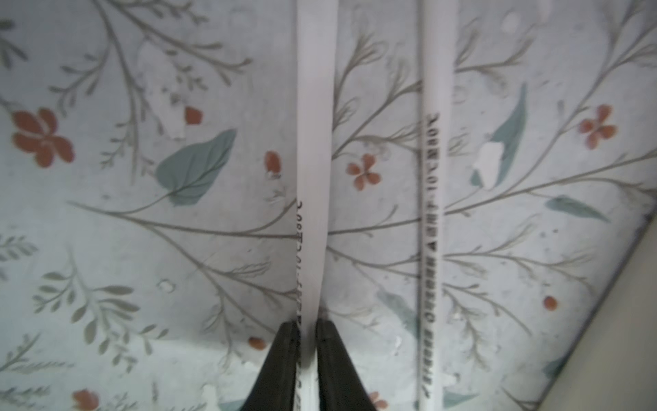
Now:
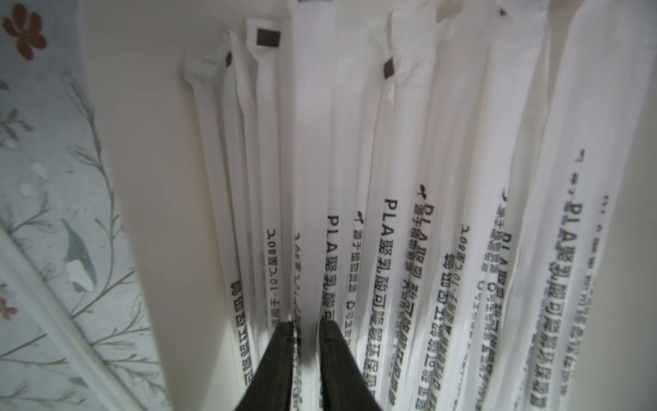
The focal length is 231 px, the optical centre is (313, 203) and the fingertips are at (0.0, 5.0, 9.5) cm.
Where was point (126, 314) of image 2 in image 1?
[505, 232]
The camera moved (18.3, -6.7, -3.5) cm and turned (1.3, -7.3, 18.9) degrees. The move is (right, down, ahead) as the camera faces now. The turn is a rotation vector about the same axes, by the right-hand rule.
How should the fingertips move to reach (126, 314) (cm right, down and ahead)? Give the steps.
In image 1: (505, 232)
Lens distortion: small
Without the rotation = (505, 232) rotated by (-1.3, 7.3, -18.9) degrees = (560, 164)
Shift in x = 560 - 126 = 434 px
Pixels from centre = 560 - 313 = 247 px
Depth = (focal length · move right - pixels from centre · move ahead) / shift = (231 · 18.3 - 247 · (-3.5)) / 434 = (4227.3 - (-864.5)) / 434 = 5091.8 / 434 = 11.7 cm
Right of the camera ≈ -9.5 cm
Down from the camera ≈ 5.3 cm
From the fingertips = (right, down, depth) - fingertips = (-9.5, 5.3, 11.7) - (0.0, 5.0, 9.5) = (-9.5, 0.3, 2.2) cm
If I closed now, would that point be between the fingertips? no
